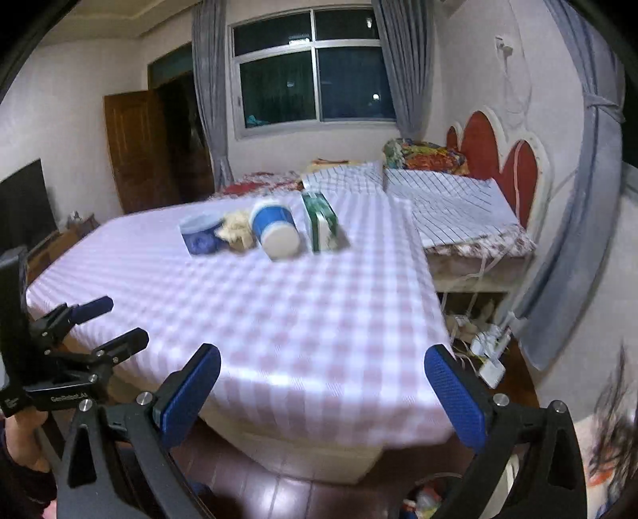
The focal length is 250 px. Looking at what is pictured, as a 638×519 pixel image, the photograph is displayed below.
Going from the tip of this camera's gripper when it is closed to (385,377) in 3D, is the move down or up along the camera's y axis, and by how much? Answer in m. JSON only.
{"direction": "down", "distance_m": 0.045}

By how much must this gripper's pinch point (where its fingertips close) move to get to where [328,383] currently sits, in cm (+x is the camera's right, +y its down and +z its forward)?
(0.5, 4.9, 5.0)

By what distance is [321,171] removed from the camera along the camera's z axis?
4.902 ft

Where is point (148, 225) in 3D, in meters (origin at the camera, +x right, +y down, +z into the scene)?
(-0.499, -0.145, 0.570)

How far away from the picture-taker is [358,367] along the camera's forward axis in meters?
0.191

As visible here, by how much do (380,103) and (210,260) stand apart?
2369 millimetres

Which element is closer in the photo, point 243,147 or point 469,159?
point 469,159

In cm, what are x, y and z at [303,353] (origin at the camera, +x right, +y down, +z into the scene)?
(-1.5, 6.8, 20.7)

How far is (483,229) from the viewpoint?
0.885 meters

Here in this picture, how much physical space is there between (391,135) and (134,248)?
233.3 centimetres

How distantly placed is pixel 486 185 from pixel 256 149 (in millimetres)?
2149

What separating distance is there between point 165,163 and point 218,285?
10.180 feet

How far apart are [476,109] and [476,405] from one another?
1878 millimetres

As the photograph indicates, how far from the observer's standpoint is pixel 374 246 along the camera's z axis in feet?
1.174

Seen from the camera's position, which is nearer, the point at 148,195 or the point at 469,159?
the point at 469,159

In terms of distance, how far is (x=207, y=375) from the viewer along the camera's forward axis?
0.302 feet

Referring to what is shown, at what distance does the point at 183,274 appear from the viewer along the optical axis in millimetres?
333

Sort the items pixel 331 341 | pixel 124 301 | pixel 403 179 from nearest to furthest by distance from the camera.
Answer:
pixel 331 341 < pixel 124 301 < pixel 403 179

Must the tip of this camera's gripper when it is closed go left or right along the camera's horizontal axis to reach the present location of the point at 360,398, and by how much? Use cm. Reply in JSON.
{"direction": "right", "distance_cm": 2.9}

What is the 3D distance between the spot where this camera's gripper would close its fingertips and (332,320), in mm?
110

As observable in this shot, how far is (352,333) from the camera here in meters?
0.222

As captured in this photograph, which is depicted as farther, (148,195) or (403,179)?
(148,195)

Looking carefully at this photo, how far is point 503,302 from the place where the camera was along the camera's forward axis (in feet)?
3.295

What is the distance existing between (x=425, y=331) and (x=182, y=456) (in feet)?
3.405

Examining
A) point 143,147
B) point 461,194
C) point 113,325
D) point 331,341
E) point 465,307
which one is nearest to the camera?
point 331,341

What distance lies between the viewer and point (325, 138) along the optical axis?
213.9 centimetres

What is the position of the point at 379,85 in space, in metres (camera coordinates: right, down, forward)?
(0.562, -1.831, 1.784)
